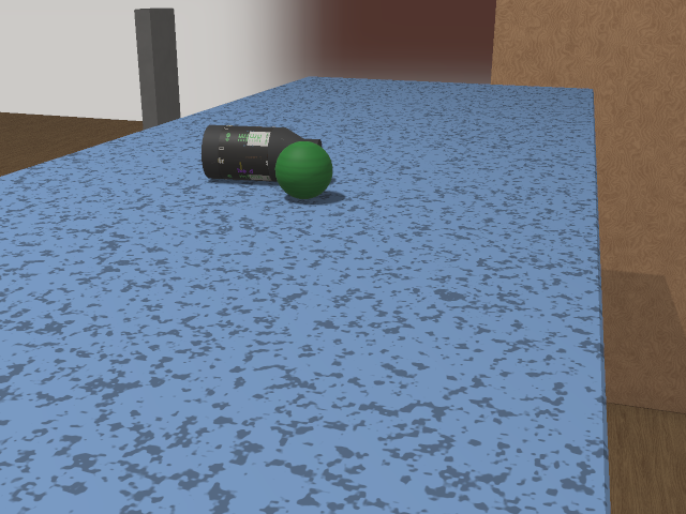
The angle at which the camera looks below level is 19°.
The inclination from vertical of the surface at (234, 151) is 15°.
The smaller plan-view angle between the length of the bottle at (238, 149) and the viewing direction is 81°.
